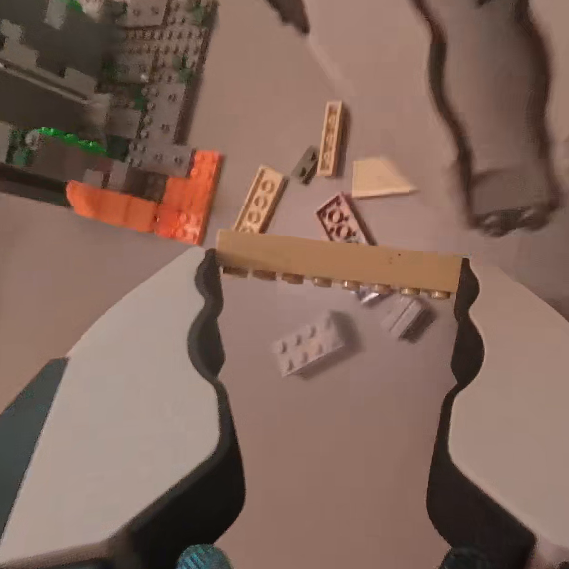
Q: The spot at (548, 167) — depth? Tell me briefly.
A: The spot at (548, 167) sits about 10.2cm away.
Q: The spot at (548, 167) and the spot at (66, 104): distance? Tell me briefly.
A: 29.0cm or so.
Q: How far from the camera would you say the spot at (236, 314) is? Tell me briefly.
A: Roughly 24.6cm from the viewpoint.
Q: Depth of the spot at (282, 124) from the viewer? Tell me briefly.
A: Depth: 24.2cm.
Q: The spot at (346, 421) or the spot at (518, 416): which one is nearer the camera? Tell me briefly.
A: The spot at (518, 416), it seems.
Q: distance from camera to the spot at (14, 191)? Tell me briefly.
A: 30.3cm or so.
